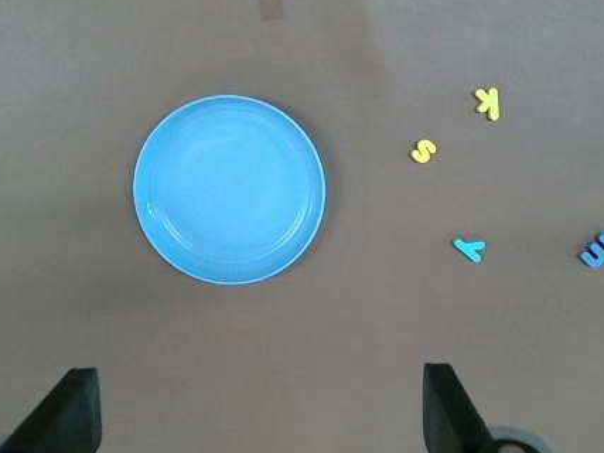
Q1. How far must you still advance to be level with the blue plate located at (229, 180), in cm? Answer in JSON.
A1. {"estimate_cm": 42.0}

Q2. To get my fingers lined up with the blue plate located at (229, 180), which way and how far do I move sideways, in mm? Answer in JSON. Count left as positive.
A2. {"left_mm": 63}

